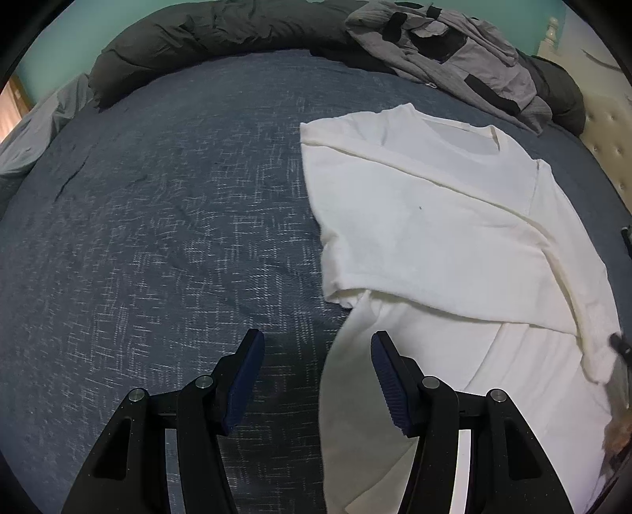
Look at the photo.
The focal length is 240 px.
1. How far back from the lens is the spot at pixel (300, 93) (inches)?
~11.5 inches
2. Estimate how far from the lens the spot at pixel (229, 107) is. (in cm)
~27.1 centimeters
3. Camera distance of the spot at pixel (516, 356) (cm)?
~12.4 centimeters
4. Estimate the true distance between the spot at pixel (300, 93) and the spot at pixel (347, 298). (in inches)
~12.5 inches
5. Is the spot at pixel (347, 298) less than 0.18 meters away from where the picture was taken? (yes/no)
yes
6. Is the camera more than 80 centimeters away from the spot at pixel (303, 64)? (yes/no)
no
